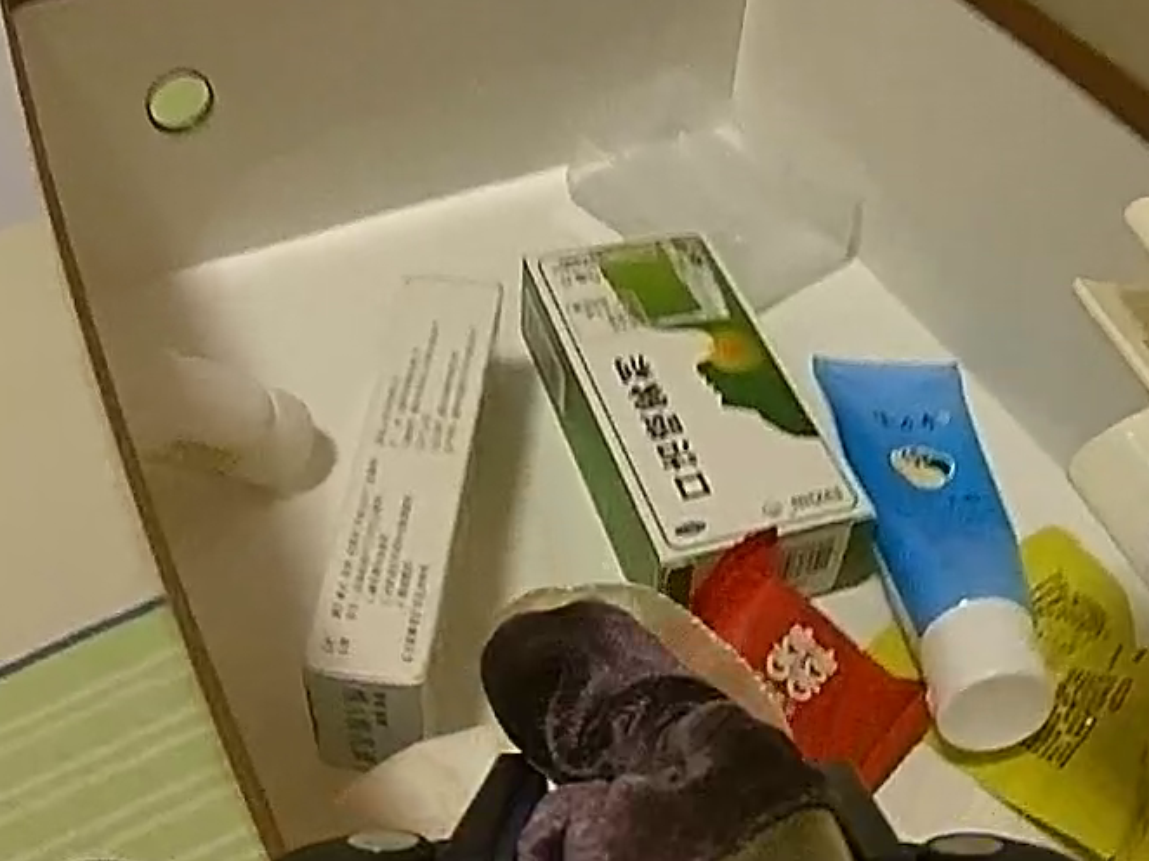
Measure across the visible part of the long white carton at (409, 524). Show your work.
True size ≈ 2.6 cm
Edge pixels: (342, 513), (455, 532)
Size in the image = sqrt((455 - 342)^2 + (532 - 513)^2) = 115 px
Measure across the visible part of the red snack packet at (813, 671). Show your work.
True size ≈ 6.2 cm
Edge pixels: (711, 566), (900, 760)
Size in the image = sqrt((900 - 711)^2 + (760 - 566)^2) = 271 px
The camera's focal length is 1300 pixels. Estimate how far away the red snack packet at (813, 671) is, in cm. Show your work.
Distance = focal length * true size / size in the image = 1300 * 6.2 / 271 = 29.7 cm
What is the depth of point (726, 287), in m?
0.362
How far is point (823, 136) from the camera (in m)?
0.424
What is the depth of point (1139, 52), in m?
0.807
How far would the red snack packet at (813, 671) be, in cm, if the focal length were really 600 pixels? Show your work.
Distance = focal length * true size / size in the image = 600 * 6.2 / 271 = 13.7 cm
